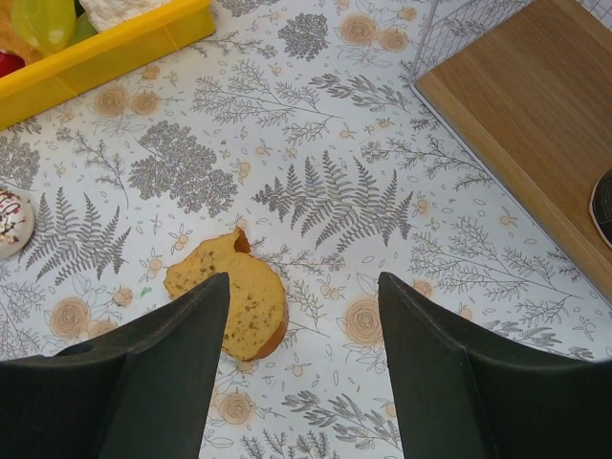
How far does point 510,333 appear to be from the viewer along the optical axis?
33.0 cm

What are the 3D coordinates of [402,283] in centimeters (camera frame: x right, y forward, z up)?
(3.3, 13.0, -1.7)

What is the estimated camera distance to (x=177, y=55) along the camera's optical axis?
1.393ft

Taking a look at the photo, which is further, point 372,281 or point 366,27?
point 366,27

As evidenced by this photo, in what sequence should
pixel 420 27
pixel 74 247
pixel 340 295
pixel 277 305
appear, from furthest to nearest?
pixel 420 27 > pixel 74 247 > pixel 340 295 > pixel 277 305

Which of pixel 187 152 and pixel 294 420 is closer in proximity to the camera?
pixel 294 420

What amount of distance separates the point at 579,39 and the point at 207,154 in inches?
15.54

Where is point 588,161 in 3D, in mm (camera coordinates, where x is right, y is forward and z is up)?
(263, 346, 68)

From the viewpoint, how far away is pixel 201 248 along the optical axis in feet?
1.131

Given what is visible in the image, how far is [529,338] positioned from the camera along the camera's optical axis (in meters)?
0.328

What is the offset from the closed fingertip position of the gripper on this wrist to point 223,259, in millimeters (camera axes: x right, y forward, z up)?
(-74, 191, -4)

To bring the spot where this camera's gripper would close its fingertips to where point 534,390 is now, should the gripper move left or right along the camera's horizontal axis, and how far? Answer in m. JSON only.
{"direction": "right", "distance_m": 0.030}

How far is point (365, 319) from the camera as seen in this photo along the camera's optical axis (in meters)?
0.343

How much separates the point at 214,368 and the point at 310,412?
23.3 centimetres

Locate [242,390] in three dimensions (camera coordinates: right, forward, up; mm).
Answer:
(-58, 337, -141)

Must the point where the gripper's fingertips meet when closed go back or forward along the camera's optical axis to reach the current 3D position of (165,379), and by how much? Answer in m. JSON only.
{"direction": "back", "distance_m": 0.065}

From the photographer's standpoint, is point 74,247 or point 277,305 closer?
point 277,305

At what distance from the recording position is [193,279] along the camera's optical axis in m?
0.339

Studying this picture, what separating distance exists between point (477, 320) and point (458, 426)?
294mm

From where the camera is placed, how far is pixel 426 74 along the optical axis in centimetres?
37.8

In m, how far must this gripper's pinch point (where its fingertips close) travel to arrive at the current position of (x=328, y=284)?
0.206

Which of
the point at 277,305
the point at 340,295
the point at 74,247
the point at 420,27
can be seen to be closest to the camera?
the point at 277,305

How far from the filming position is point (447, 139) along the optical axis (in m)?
0.375

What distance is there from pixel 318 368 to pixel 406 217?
0.534 feet

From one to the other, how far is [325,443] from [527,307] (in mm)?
215

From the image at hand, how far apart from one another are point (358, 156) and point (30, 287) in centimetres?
35.7

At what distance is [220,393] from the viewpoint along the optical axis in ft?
1.110
